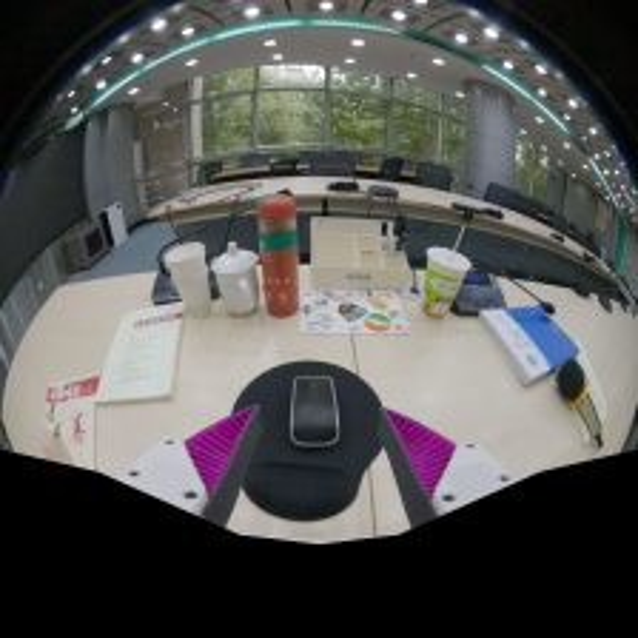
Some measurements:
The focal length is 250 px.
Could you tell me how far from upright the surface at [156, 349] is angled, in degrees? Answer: roughly 89 deg
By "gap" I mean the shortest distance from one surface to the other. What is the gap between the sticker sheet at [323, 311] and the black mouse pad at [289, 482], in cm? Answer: roughly 8.5 centimeters
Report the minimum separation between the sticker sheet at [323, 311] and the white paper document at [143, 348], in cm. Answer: roughly 22.9 centimeters
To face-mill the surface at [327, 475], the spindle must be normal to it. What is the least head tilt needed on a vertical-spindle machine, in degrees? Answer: roughly 9 deg
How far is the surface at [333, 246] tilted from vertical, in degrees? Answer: roughly 59 deg
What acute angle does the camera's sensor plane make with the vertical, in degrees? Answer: roughly 40 deg
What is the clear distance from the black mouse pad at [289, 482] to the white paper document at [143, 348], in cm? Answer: roughly 10.4 centimeters
